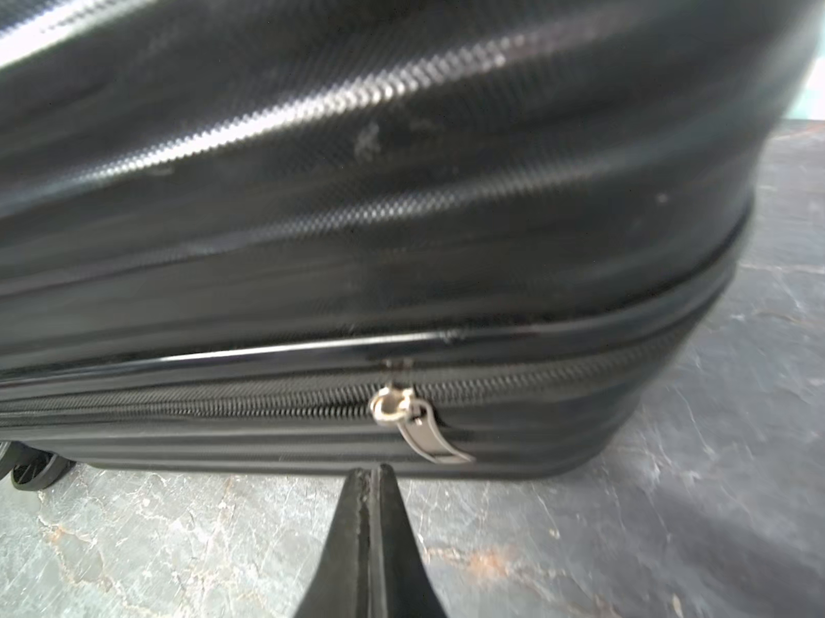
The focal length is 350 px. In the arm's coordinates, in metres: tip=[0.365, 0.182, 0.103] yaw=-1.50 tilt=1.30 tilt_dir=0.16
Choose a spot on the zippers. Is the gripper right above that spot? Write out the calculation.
Zippers: at (202, 409)
Where the gripper would land: (430, 578)
Offset right in the picture ~ -0.053 m
Offset up in the picture ~ 0.025 m
Picture right, in the arm's axes = (cos(yaw), sin(yaw)) = (cos(-1.50), sin(-1.50)) = (0.071, -0.997)
Picture up, in the arm's axes = (-sin(yaw), cos(yaw)) = (0.997, 0.071)
Move = offset right * picture right + offset up * picture up = -0.053 * (0.071, -0.997) + 0.025 * (0.997, 0.071) = (0.021, 0.055) m
Target = tip + move = (0.365, 0.182) + (0.021, 0.055) = (0.386, 0.237) m
Distance to move = sqrt(0.021**2 + 0.055**2) = 0.059 m
Lined up (within 0.02 m)? 0.059 >= 0.02, so no
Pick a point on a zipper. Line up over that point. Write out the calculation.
Zipper: at (257, 406)
Where the gripper would land: (430, 578)
Offset right in the picture ~ -0.032 m
Offset up in the picture ~ 0.021 m
Picture right, in the arm's axes = (cos(yaw), sin(yaw)) = (cos(-1.50), sin(-1.50)) = (0.071, -0.997)
Picture up, in the arm's axes = (-sin(yaw), cos(yaw)) = (0.997, 0.071)
Move = offset right * picture right + offset up * picture up = -0.032 * (0.071, -0.997) + 0.021 * (0.997, 0.071) = (0.019, 0.033) m
Target = tip + move = (0.365, 0.182) + (0.019, 0.033) = (0.384, 0.215) m
Distance to move = sqrt(0.019**2 + 0.033**2) = 0.038 m
Lined up to begin with (within 0.02 m)? 0.038 >= 0.02, so no
